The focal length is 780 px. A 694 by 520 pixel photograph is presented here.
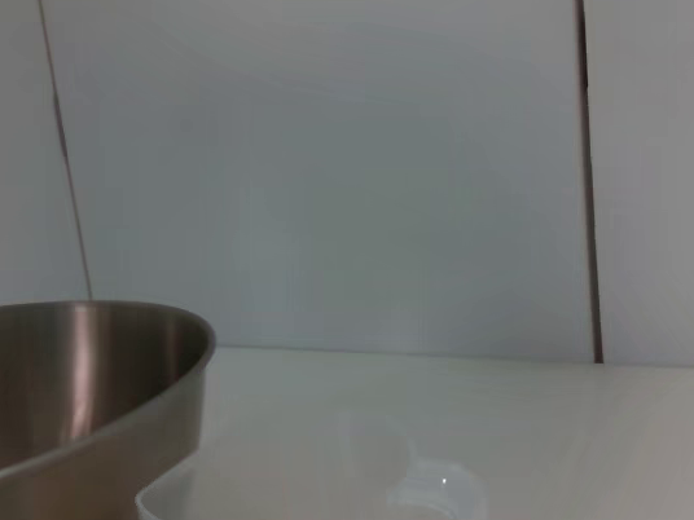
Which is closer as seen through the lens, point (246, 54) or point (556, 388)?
point (556, 388)

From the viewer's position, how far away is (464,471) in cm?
36.7

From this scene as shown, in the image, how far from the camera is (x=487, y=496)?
0.345 m

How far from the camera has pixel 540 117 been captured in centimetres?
44.6

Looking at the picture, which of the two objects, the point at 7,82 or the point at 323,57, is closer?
the point at 323,57

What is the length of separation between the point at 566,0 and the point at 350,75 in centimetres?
13.9

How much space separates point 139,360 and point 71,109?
33.3 centimetres

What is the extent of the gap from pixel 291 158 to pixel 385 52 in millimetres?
98

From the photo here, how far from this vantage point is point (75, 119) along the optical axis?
0.611 meters

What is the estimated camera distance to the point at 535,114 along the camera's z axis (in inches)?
17.59

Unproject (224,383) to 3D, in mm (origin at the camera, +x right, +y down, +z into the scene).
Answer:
(-79, 80, 509)

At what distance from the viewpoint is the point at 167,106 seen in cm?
56.8

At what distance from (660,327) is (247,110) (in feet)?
0.981

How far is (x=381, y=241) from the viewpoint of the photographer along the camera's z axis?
20.23 inches

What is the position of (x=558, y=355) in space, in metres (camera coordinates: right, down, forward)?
(0.130, 0.058, 0.479)

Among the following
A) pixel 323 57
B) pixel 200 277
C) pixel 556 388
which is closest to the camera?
pixel 556 388

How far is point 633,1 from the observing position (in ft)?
1.344

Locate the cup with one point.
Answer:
(315, 497)

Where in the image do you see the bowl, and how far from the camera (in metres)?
[56, 406], 0.355 metres
